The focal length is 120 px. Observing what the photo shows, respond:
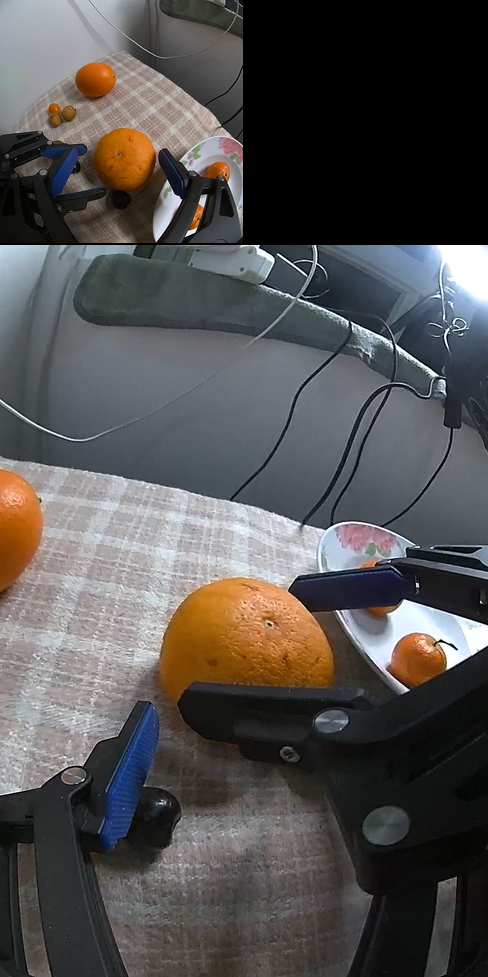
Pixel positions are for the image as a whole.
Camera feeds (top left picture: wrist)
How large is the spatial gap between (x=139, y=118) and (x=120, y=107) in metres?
0.039

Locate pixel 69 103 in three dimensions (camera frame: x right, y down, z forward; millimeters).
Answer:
(-108, -38, 221)

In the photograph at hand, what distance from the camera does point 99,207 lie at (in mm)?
123

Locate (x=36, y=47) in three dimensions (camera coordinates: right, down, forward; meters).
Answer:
(-0.186, -0.162, 0.159)

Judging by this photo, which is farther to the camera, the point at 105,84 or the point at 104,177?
the point at 105,84

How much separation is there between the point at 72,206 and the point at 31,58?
11.21 inches

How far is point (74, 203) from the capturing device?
0.237 feet

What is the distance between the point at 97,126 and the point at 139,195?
0.403ft

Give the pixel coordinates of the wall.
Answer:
(31, 37)

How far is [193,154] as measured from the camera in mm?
114

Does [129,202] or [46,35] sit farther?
[46,35]

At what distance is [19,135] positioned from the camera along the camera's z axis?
0.110 meters

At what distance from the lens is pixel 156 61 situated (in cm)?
38.7

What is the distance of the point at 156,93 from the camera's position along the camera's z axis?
201 mm

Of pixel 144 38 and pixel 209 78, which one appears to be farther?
pixel 144 38

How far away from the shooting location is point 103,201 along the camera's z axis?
127mm

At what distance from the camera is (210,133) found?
0.149 m

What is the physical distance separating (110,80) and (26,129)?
8.78 inches
